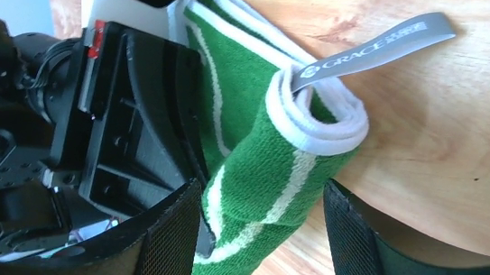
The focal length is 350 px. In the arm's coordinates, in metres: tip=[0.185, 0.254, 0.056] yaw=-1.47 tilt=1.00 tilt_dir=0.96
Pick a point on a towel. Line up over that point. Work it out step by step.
Towel: at (275, 142)
Spot straight below the gripper: (262, 193)
Offset right in the image: about 0.011 m
Offset up in the image: about 0.025 m
Image right, in the arm's axes = (cos(yaw), sin(yaw)) = (cos(-1.47), sin(-1.47)) = (0.101, -0.995)
Image up, in the arm's axes = (-sin(yaw), cos(yaw)) = (0.995, 0.101)
Move = offset right * image right + offset up * image up = 0.011 * (0.101, -0.995) + 0.025 * (0.995, 0.101) = (0.026, -0.008) m
Goal = tip + move = (0.185, 0.254) + (0.026, -0.008) = (0.211, 0.246) m
Length of the move = sqrt(0.026^2 + (-0.008)^2) = 0.027 m
Already lined up (within 0.02 m)? 0.027 >= 0.02, so no
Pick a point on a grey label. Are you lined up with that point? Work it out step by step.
Grey label: at (426, 30)
Spot straight below the gripper: (262, 193)
Offset right in the image: about 0.045 m
Offset up in the image: about 0.066 m
Image right, in the arm's axes = (cos(yaw), sin(yaw)) = (cos(-1.47), sin(-1.47)) = (0.101, -0.995)
Image up, in the arm's axes = (-sin(yaw), cos(yaw)) = (0.995, 0.101)
Move = offset right * image right + offset up * image up = 0.045 * (0.101, -0.995) + 0.066 * (0.995, 0.101) = (0.070, -0.038) m
Goal = tip + move = (0.185, 0.254) + (0.070, -0.038) = (0.255, 0.216) m
Length of the move = sqrt(0.070^2 + (-0.038)^2) = 0.080 m
Lined up (within 0.02 m)? 0.080 >= 0.02, so no
